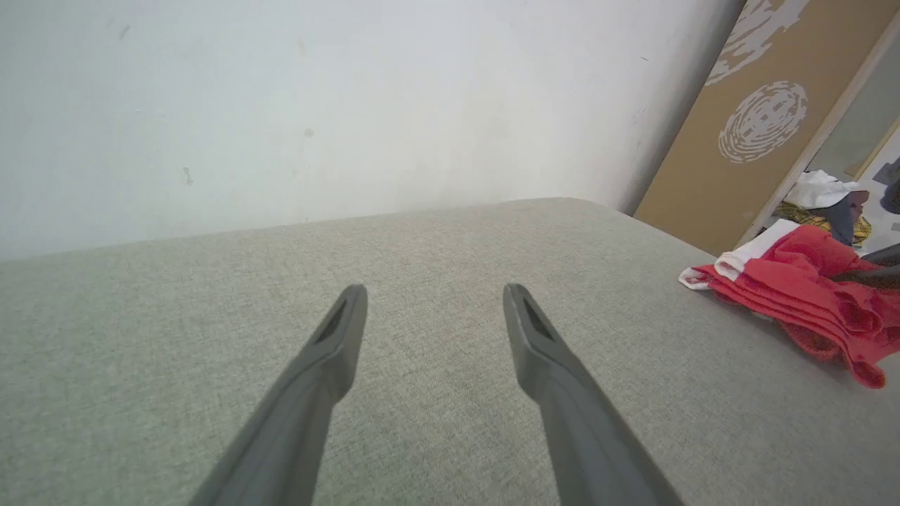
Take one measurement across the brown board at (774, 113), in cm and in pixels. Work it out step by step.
Physical size: about 25.3 cm
Opposite edges: (711, 71), (811, 137)
Size in pixels = sqrt((811 - 711)^2 + (137 - 71)^2) = 120 px
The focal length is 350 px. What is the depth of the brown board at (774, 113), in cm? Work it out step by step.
Depth = focal length * physical size / size in pixels = 350 * 25.3 / 120 = 73.8 cm
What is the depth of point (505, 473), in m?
0.136
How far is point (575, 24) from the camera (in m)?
0.532
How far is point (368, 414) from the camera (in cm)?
14.7
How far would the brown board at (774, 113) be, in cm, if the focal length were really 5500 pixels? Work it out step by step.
Depth = focal length * physical size / size in pixels = 5500 * 25.3 / 120 = 1159.6 cm
